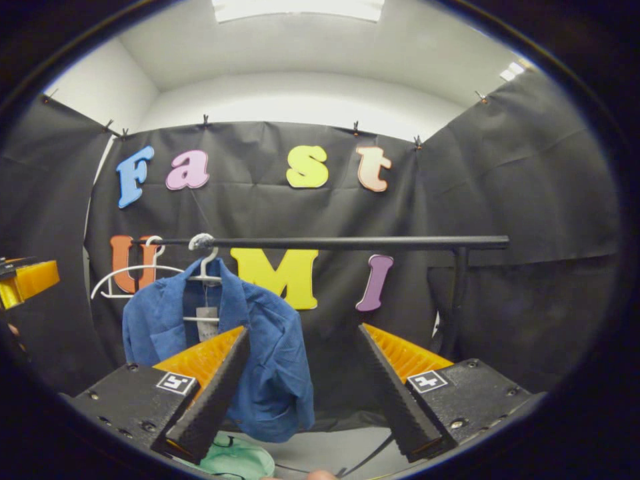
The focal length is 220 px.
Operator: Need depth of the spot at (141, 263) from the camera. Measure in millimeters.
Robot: It's about 658 mm away.
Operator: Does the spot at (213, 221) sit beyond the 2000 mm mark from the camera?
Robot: No.
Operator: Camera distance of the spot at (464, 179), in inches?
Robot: It's about 29.6 in away.
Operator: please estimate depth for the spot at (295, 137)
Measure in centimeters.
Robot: Somewhere near 93.6 cm.
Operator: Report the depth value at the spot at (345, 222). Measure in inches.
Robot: Approximately 35.7 in.
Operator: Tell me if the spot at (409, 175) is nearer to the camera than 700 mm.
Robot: No.
